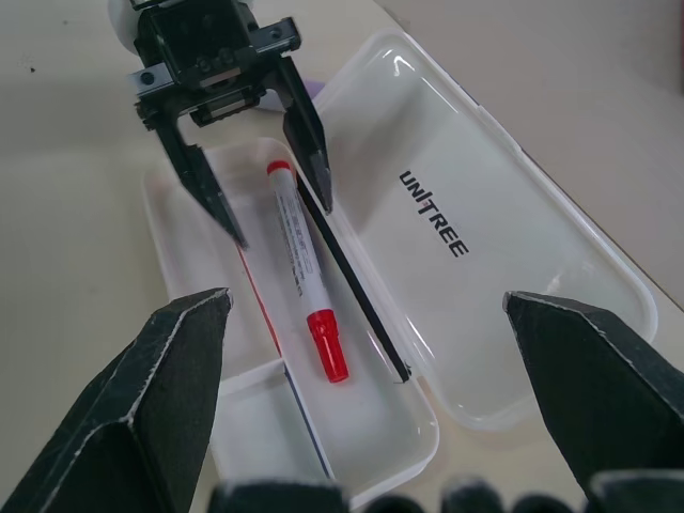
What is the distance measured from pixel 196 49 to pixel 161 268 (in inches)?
4.15

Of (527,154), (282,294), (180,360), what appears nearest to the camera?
(180,360)

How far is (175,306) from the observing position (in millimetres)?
82

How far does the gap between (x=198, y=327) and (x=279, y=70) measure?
152mm

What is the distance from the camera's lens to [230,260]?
0.226 m

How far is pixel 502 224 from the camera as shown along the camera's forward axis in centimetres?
18.5

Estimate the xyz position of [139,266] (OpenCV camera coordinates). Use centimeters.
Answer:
(-10.3, 0.5, 21.9)

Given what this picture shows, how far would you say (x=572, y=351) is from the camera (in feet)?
0.253

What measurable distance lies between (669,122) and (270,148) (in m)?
0.297

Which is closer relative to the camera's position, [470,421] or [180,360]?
[180,360]

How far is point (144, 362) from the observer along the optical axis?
0.065 m

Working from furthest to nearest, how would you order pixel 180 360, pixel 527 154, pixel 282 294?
1. pixel 527 154
2. pixel 282 294
3. pixel 180 360

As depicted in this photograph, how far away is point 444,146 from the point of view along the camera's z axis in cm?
20.6

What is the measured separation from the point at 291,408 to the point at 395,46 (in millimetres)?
192

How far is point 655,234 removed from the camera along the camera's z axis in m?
0.256

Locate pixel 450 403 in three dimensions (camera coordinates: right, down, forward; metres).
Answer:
(0.049, 0.065, 0.187)

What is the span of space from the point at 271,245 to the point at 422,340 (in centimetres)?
9.5

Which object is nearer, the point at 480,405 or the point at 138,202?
the point at 480,405

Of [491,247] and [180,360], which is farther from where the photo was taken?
[491,247]

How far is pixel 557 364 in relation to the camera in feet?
0.268

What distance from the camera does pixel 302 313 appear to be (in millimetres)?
213

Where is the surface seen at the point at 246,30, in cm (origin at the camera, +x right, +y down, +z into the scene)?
(-3.9, -9.5, 17.7)

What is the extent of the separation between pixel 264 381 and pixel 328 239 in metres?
0.079
